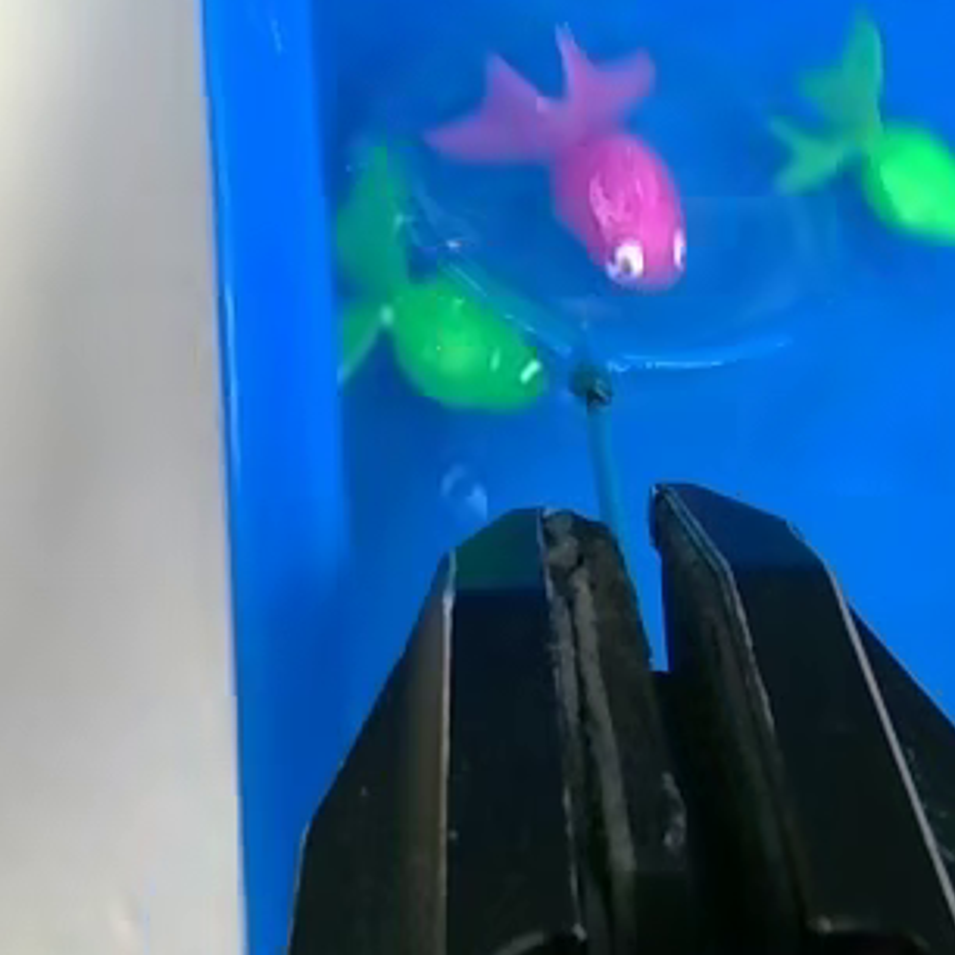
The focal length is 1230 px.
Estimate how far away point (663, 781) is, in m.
0.064
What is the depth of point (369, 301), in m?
0.165
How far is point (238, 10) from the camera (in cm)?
11.7
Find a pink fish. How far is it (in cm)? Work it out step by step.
Position in the image: (616, 201)
Endpoints: (486, 63), (678, 203)
Size in the image = √((678 - 486)² + (203 - 63)²) = 238 px
True size ≈ 3.3 cm
Distance = focal length × true size / size in the image = 1230 × 3.3 / 238 = 17.1 cm
